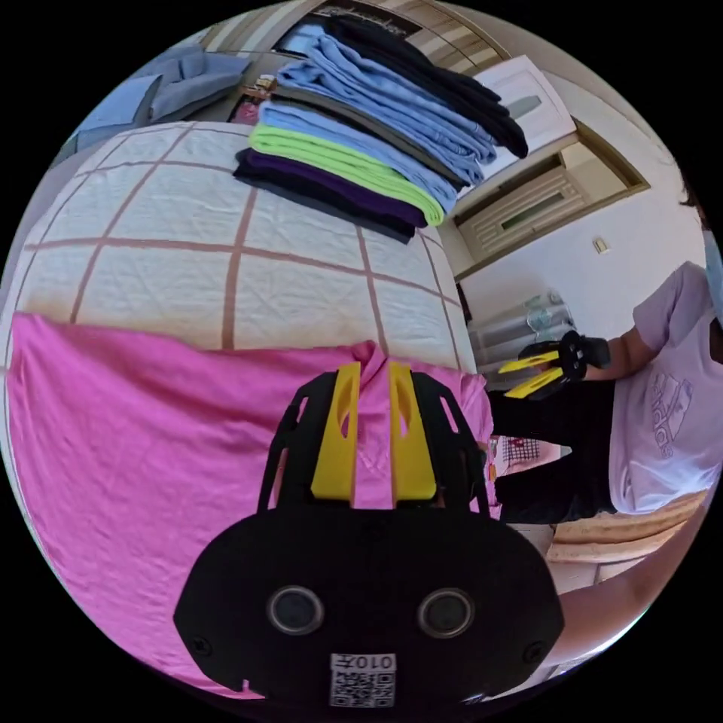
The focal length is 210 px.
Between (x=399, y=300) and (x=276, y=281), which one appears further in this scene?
(x=399, y=300)

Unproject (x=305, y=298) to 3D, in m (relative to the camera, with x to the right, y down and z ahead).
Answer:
(-0.078, -0.091, 0.261)

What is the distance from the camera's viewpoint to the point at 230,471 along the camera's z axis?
0.517 feet

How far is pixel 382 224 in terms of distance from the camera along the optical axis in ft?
1.230

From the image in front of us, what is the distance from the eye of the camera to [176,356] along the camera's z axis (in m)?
0.141

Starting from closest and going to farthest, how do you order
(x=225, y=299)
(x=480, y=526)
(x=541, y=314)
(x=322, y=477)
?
1. (x=480, y=526)
2. (x=322, y=477)
3. (x=225, y=299)
4. (x=541, y=314)

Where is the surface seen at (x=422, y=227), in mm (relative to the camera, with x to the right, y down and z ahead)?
(128, -317, 406)

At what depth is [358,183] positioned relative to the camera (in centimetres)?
27.7

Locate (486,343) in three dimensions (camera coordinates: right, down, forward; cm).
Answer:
(93.7, -19.6, 147.1)

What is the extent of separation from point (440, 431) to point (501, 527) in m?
0.043

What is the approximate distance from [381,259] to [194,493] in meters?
0.441

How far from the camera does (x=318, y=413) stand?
89mm

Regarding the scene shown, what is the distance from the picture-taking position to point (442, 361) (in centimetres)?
40.5

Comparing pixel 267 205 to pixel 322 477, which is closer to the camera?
pixel 322 477

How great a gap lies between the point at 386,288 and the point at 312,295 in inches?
5.80

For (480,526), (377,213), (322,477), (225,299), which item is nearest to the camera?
(480,526)

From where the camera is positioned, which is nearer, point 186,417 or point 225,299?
point 186,417

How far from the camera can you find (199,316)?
0.181 metres

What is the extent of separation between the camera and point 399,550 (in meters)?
0.041

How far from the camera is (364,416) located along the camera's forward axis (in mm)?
237

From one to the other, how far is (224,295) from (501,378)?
1.562 m

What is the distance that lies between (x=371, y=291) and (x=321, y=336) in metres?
0.129

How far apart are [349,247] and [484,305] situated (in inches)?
65.29
